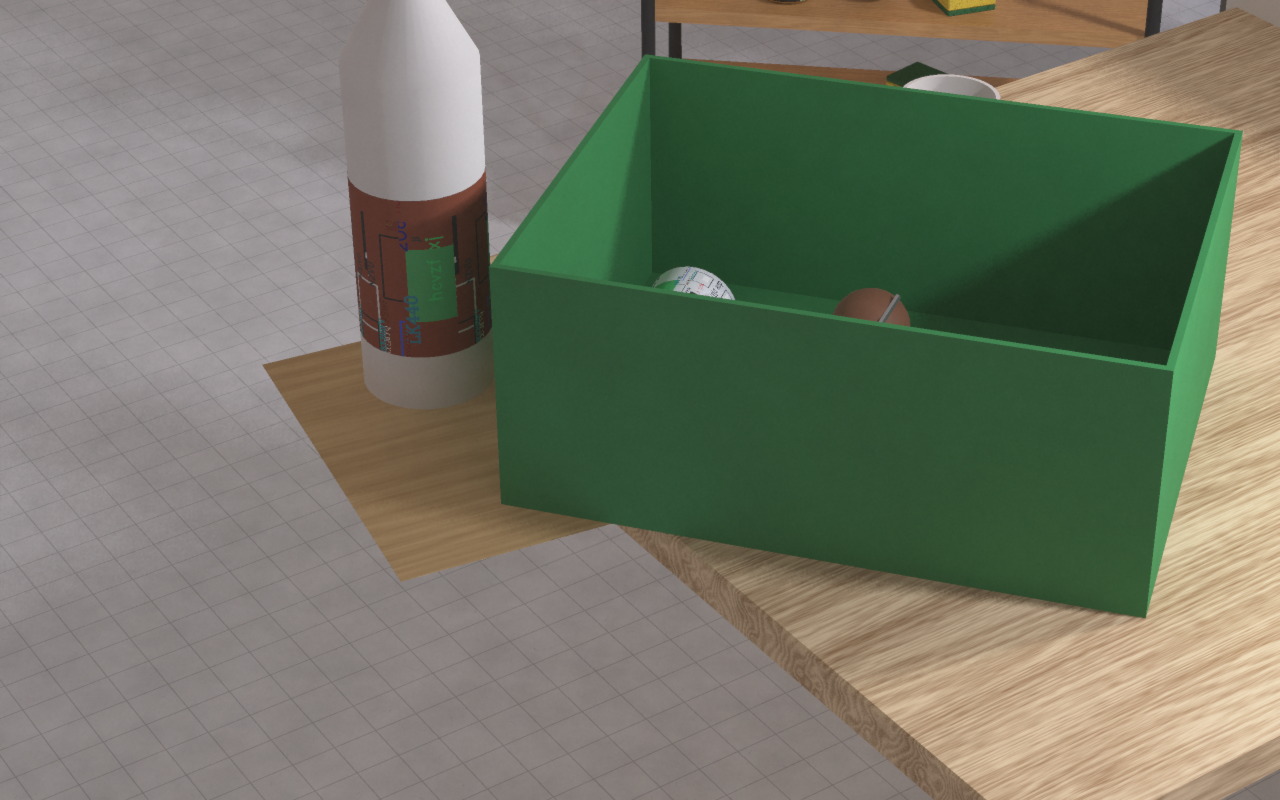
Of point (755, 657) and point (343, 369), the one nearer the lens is point (343, 369).
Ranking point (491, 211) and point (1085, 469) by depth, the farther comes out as point (491, 211).
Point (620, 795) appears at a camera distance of 2.35 m.
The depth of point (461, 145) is 1.66 m.
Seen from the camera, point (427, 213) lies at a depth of 1.67 m.
